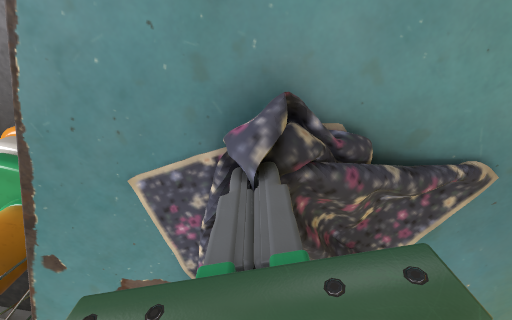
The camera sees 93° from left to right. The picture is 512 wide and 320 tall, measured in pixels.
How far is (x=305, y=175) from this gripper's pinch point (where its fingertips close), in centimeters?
3.5

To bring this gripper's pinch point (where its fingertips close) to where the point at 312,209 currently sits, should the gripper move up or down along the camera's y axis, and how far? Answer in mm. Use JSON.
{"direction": "down", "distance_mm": 27}

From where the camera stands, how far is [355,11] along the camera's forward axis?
16.7 cm

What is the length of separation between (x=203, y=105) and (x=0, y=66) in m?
1.147

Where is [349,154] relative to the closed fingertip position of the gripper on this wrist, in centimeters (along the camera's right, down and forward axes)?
(6.8, -1.9, 2.7)

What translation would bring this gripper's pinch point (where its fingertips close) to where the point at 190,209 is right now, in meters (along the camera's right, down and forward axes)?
(-0.064, 0.032, 0.079)

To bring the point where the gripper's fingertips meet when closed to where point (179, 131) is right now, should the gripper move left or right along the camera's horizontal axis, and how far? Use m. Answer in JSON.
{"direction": "left", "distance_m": 0.064}

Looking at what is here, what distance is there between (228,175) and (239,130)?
0.135 ft

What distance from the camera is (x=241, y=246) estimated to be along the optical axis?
8.7cm

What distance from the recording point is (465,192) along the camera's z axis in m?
0.229

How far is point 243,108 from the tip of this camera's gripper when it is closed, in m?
0.070

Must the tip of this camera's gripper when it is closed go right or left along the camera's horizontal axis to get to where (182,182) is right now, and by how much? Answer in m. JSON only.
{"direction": "left", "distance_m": 0.067}

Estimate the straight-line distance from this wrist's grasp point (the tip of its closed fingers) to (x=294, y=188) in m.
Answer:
0.035

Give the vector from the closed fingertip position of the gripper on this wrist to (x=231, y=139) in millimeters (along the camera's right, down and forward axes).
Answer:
(-15, -27, -16)

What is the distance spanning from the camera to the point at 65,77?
18.1 cm

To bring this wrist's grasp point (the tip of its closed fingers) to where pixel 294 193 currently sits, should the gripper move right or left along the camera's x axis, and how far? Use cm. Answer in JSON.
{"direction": "right", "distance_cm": 2.7}

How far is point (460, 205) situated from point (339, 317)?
0.857 ft

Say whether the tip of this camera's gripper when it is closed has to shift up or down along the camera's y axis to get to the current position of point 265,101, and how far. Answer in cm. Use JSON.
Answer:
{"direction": "up", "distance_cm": 6.1}

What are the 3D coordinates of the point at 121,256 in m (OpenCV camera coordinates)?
(-0.142, 0.102, 0.257)

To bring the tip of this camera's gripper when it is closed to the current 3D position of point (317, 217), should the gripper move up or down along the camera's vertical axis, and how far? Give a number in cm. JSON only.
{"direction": "down", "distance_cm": 3.6}
